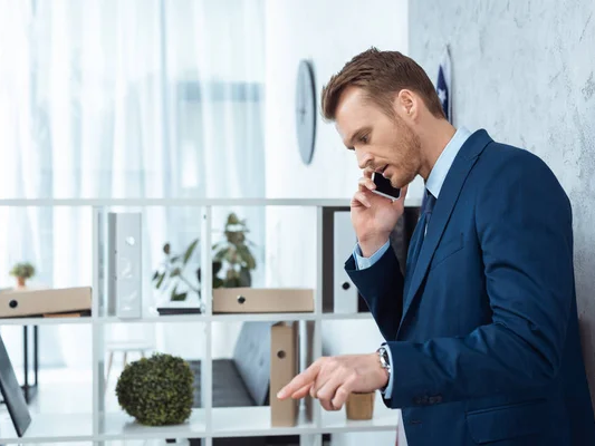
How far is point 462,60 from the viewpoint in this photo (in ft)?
8.64

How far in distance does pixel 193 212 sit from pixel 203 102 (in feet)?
3.04

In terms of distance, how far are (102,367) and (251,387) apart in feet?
4.59

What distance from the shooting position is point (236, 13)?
6865 mm

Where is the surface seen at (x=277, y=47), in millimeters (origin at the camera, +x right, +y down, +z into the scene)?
(-158, -1382, 6453)

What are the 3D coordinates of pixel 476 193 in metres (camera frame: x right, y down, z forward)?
(0.30, -0.05, 1.39)

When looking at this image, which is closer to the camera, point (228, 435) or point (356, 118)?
point (356, 118)

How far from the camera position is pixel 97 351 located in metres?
2.83

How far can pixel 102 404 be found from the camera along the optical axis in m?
2.91

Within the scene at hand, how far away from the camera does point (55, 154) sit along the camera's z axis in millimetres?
6642

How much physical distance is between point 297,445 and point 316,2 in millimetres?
2735

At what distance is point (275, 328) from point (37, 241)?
429 centimetres

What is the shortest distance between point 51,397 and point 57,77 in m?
2.54

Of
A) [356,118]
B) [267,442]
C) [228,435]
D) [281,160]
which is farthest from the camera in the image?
[281,160]

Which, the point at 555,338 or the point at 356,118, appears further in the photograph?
the point at 356,118

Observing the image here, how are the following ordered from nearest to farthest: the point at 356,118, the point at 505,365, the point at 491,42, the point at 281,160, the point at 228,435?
the point at 505,365
the point at 356,118
the point at 491,42
the point at 228,435
the point at 281,160

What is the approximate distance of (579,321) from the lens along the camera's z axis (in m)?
1.86

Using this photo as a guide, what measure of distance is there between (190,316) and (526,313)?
179 centimetres

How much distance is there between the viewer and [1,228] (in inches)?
260

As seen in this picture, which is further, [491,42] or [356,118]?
[491,42]

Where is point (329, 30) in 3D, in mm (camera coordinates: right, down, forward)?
(187, -1113, 4747)

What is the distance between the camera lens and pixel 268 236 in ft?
22.2

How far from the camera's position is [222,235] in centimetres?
662
